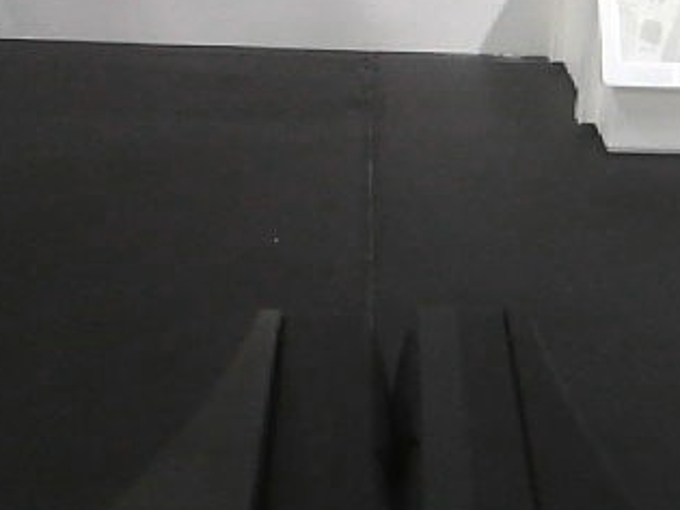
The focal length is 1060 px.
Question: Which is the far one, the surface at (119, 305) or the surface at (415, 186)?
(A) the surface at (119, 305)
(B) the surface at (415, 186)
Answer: B

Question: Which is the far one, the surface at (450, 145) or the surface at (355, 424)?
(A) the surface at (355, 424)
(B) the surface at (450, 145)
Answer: B

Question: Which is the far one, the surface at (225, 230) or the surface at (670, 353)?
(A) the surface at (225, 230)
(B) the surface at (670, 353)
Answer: A

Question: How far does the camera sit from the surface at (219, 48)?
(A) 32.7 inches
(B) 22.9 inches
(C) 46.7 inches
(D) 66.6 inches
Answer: A

